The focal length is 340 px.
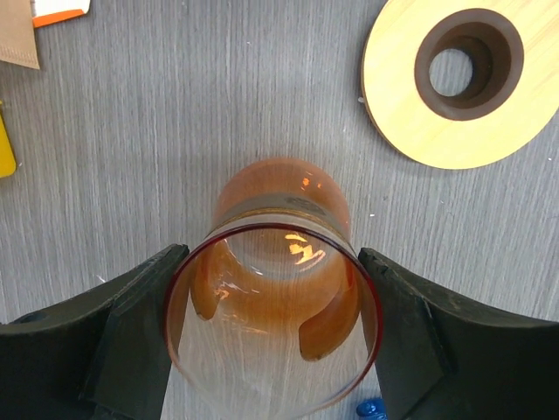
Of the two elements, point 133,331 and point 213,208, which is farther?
point 213,208

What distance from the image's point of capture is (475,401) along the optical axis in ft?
0.219

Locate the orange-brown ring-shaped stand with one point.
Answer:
(450, 83)

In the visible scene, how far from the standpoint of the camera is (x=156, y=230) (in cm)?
26.1

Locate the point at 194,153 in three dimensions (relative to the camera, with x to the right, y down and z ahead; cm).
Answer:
(-6.1, -4.2, 24.5)

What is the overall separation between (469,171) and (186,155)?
0.654 ft

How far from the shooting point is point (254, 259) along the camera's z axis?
0.804ft

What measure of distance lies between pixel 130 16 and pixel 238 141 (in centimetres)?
10.7

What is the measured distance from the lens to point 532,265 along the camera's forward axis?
0.251 meters

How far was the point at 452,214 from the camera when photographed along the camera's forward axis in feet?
0.804

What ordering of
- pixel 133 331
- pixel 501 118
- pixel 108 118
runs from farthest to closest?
1. pixel 108 118
2. pixel 501 118
3. pixel 133 331

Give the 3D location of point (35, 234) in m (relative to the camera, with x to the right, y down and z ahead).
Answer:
(-0.193, 0.017, 0.268)

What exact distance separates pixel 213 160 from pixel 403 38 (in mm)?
143

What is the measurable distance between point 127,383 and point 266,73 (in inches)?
7.84

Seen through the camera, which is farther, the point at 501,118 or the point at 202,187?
the point at 202,187

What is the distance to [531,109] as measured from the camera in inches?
7.95

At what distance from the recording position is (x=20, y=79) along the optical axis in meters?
0.239

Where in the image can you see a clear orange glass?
(275, 306)

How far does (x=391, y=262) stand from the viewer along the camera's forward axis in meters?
0.120
